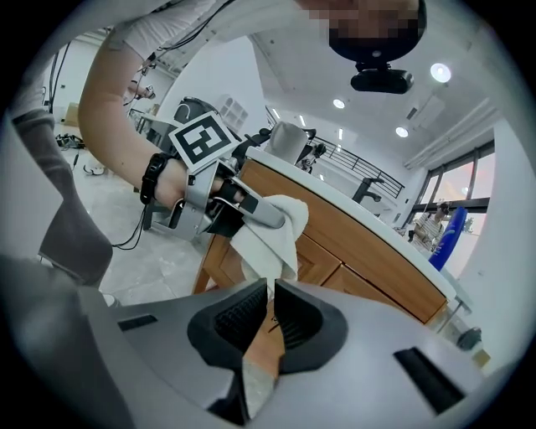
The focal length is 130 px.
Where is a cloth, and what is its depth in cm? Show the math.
Position in the image: (266, 249)
Edge pixels: (232, 238), (296, 250)
Size in pixels = sqrt((296 - 232)^2 + (250 - 238)^2) = 65 px
Actual size ≈ 9.9 cm
Distance = focal length * actual size / size in pixels = 130 * 9.9 / 65 = 19.8 cm
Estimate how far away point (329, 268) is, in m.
0.224
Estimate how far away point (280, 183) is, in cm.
26.4
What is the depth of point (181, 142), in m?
0.117
